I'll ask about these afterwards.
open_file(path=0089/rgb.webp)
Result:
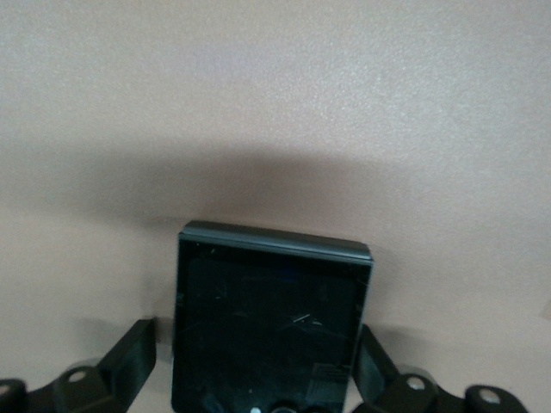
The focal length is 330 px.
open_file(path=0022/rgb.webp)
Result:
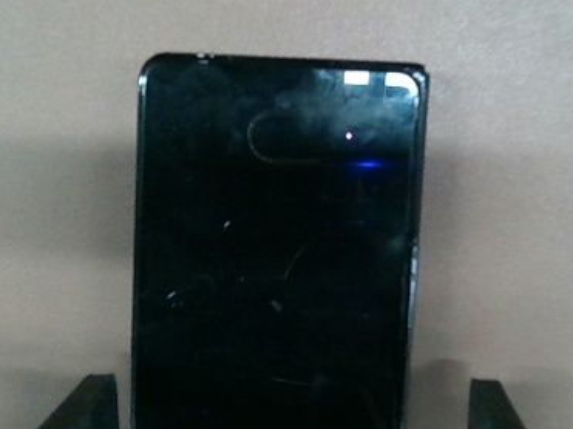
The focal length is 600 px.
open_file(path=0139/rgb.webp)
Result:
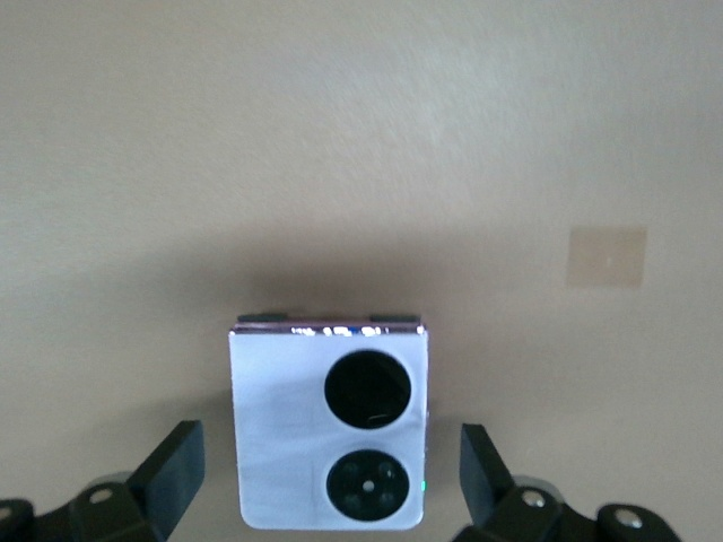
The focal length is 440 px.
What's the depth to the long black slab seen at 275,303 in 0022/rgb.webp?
136 mm
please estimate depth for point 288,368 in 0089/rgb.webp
131 mm
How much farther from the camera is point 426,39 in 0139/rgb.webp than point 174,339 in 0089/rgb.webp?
23 mm
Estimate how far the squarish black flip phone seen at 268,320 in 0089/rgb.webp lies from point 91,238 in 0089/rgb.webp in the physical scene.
82 mm
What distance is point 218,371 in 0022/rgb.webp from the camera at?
141 mm
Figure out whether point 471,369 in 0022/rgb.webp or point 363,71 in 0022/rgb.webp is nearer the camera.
point 363,71 in 0022/rgb.webp
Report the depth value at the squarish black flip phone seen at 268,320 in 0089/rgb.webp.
128 mm
